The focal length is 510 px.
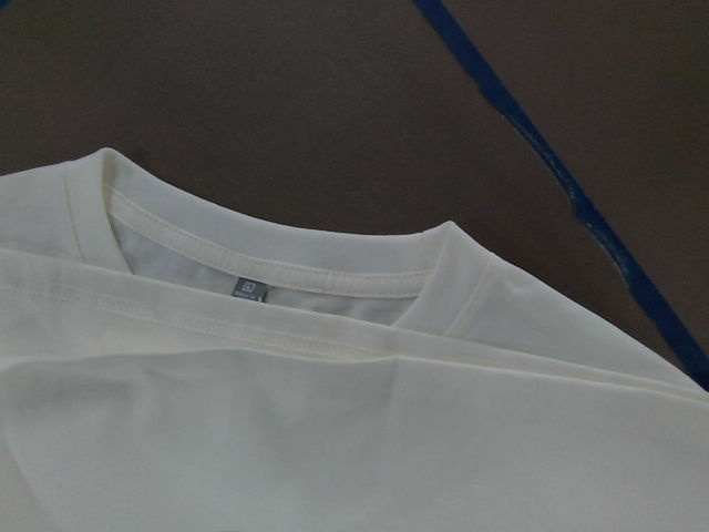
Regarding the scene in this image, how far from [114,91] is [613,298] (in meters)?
0.254

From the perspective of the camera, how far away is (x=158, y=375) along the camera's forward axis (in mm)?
246

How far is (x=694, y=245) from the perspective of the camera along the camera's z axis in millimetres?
220

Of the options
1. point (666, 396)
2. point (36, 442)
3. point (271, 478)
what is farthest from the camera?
point (36, 442)

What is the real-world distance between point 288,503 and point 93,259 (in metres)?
0.149

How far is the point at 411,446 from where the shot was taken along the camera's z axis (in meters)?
0.232

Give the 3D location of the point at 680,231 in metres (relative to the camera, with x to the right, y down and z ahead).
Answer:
(0.140, -0.014, 0.221)

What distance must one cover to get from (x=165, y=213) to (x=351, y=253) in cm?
9.3

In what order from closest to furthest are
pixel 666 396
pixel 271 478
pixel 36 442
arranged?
pixel 666 396
pixel 271 478
pixel 36 442

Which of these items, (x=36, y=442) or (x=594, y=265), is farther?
(x=36, y=442)

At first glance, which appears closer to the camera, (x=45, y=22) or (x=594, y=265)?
(x=594, y=265)

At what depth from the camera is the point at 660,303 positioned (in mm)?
222

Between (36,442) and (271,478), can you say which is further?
(36,442)

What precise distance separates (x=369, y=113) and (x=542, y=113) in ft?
0.253

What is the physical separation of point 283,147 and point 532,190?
11.6 centimetres

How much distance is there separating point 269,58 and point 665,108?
0.178 m

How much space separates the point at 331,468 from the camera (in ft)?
0.767

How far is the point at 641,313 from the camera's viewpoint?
0.223 metres

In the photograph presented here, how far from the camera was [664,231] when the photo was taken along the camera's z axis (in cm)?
22.2

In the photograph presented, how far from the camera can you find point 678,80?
8.67 inches

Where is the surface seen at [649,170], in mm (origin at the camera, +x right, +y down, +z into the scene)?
(128, -41, 222)

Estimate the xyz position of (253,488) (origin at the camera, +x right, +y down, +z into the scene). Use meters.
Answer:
(-0.048, 0.104, 0.237)

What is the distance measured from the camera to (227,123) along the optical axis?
24.5 cm
